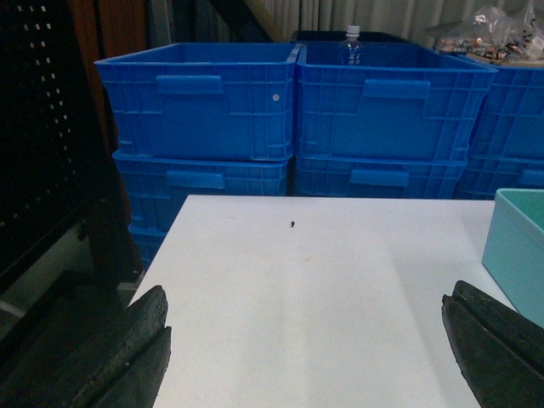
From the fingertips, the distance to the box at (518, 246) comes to thirty-six centimetres.
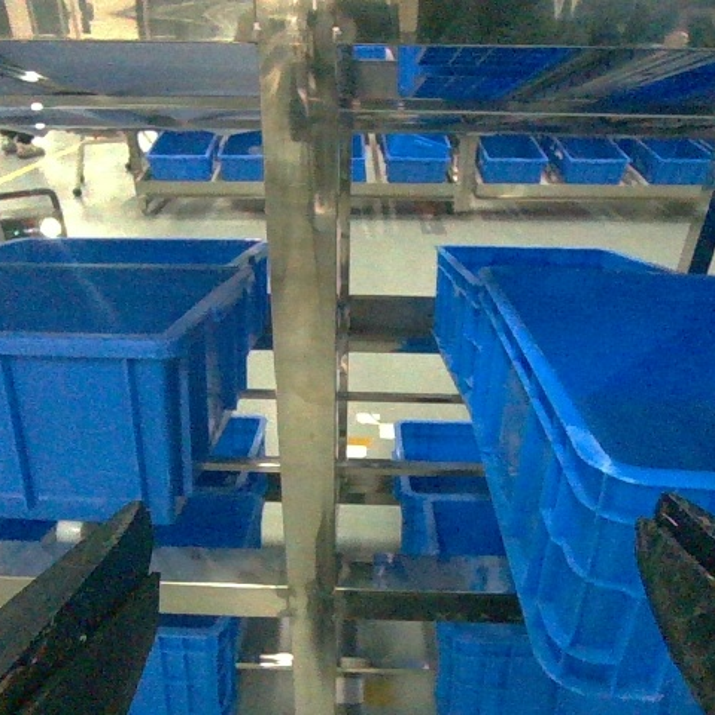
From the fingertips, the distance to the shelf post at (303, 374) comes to twenty-seven centimetres.
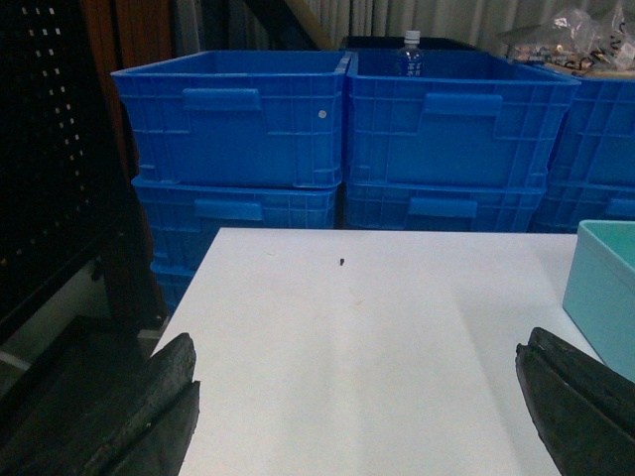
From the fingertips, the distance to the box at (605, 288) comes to thirty-six centimetres.
